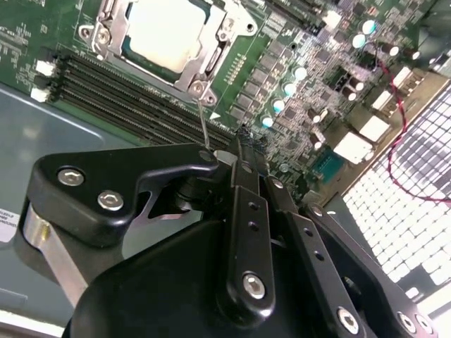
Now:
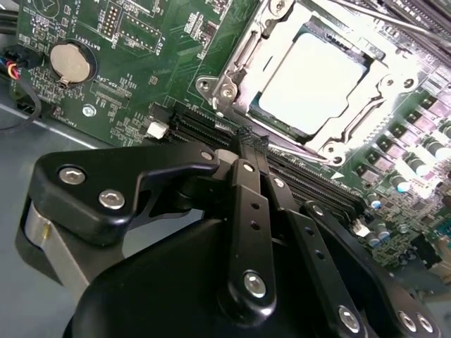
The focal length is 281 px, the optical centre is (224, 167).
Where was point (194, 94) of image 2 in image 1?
[79, 40]
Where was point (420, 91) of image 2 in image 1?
[262, 35]
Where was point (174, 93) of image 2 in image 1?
[63, 40]
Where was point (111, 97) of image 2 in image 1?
[11, 45]
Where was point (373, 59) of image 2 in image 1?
[210, 4]
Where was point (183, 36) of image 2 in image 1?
out of view
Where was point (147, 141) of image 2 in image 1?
[39, 79]
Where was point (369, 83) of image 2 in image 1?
[213, 26]
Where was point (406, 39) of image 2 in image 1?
out of view
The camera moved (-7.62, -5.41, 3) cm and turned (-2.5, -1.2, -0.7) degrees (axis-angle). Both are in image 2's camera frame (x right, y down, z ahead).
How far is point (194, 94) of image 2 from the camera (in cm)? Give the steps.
Match in image 1: (79, 40)
Lens distortion: small
With the camera's turn undone = (79, 40) rotated by (2.5, 1.2, 0.7) degrees = (85, 25)
Disparity in x = 85 - 194 = -109 px
Pixels from centre = 85 - 224 = -139 px
Depth = (focal length * move right - pixels from centre * move ahead) / disparity = (281 * (-7.62) - (-139) * 3) / (-109) = (-2141.22 - (-417)) / (-109) = -1724.22 / (-109) = 15.8 cm
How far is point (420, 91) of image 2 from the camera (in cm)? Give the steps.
Match in image 1: (262, 35)
Lens distortion: small
With the camera's turn undone = (262, 35) rotated by (2.5, 1.2, 0.7) degrees = (271, 20)
Disparity in x = 271 - 420 = -149 px
Pixels from centre = 271 - 224 = 47 px
Depth = (focal length * move right - pixels from centre * move ahead) / disparity = (281 * (-7.62) - 47 * 3) / (-149) = (-2141.22 - 141) / (-149) = -2282.22 / (-149) = 15.3 cm
